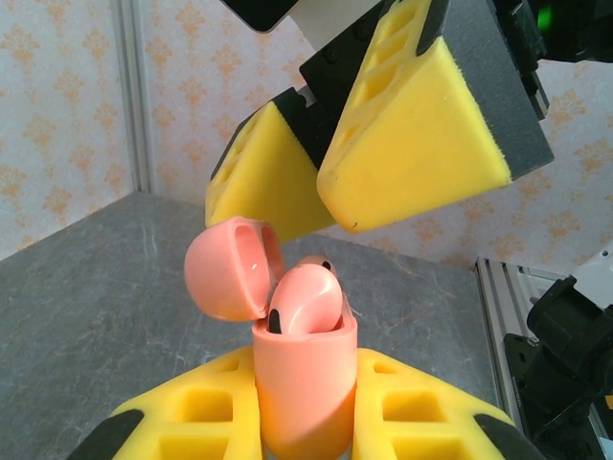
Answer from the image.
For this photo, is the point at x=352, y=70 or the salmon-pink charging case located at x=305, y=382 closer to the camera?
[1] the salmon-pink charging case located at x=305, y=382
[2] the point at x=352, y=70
1

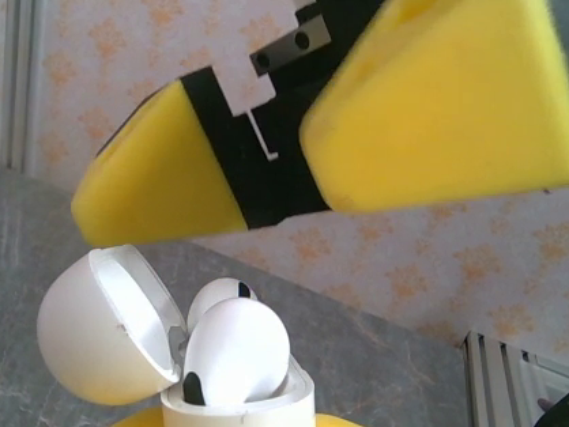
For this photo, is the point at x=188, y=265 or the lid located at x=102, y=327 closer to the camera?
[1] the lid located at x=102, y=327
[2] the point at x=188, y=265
1

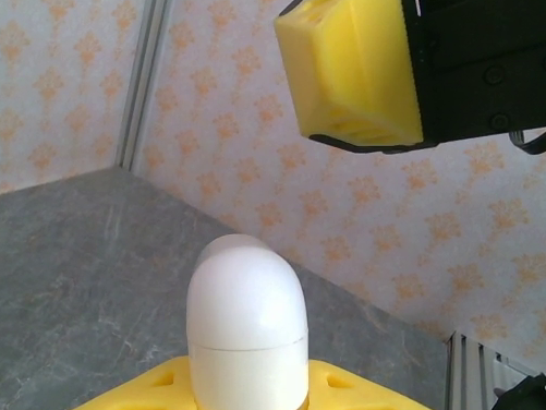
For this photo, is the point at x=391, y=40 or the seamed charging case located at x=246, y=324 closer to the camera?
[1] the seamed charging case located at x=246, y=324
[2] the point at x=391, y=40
1

